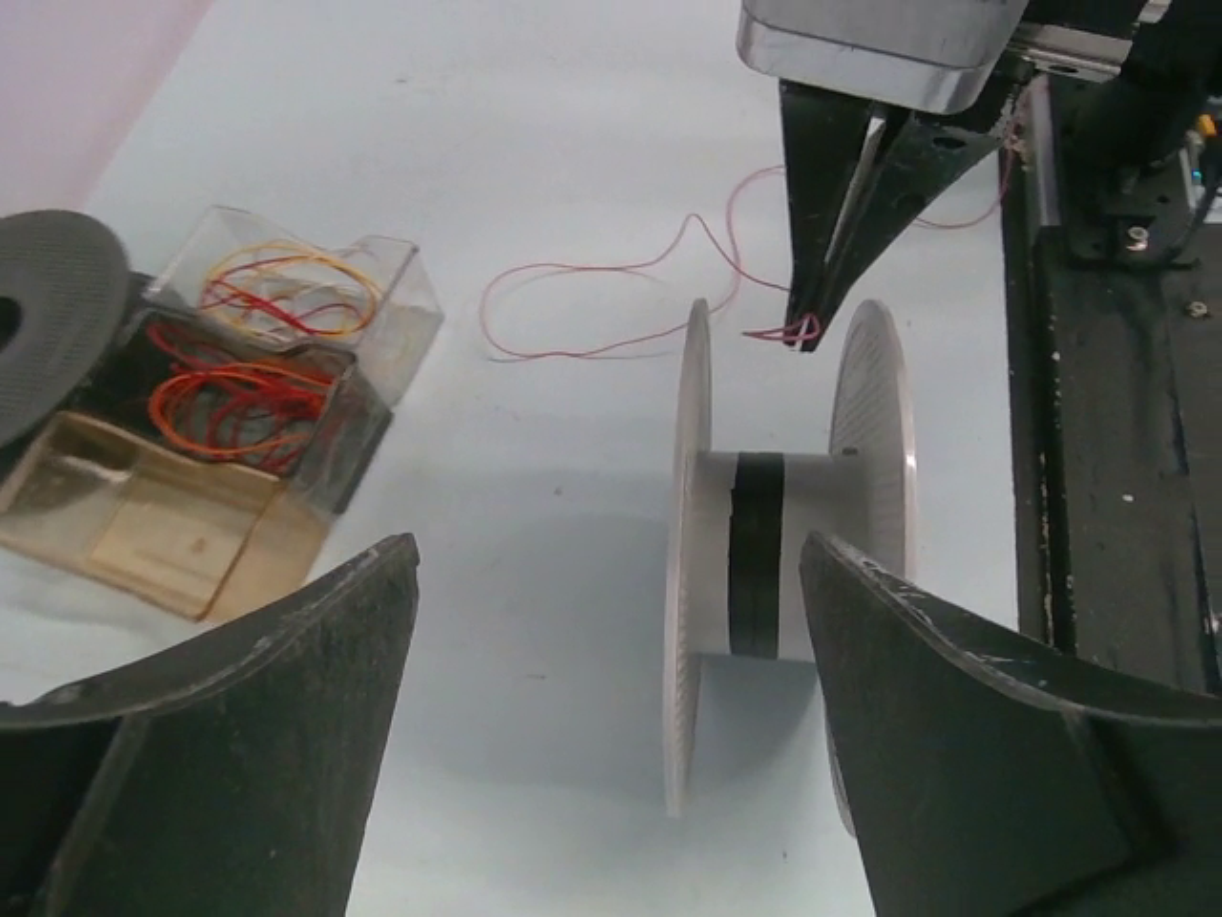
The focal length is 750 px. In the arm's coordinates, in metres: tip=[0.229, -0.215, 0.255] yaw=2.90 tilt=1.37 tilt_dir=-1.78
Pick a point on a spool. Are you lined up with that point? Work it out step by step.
Spool: at (745, 514)
Where the gripper would land if lowered straight down: (688, 730)
Offset right in the image ≈ 0.031 m
Offset up in the image ≈ 0.053 m
Image right, in the arm's axes = (cos(yaw), sin(yaw)) = (cos(2.90), sin(2.90)) = (-0.971, 0.239)
Image up, in the arm's axes = (-sin(yaw), cos(yaw)) = (-0.239, -0.971)
Move = offset right * image right + offset up * image up = 0.031 * (-0.971, 0.239) + 0.053 * (-0.239, -0.971) = (-0.043, -0.044) m
Goal = tip + move = (0.229, -0.215) + (-0.043, -0.044) = (0.186, -0.259) m
Distance to move = sqrt((-0.043)^2 + (-0.044)^2) = 0.062 m
Lined up (within 0.02 m)? 0.062 >= 0.02, so no
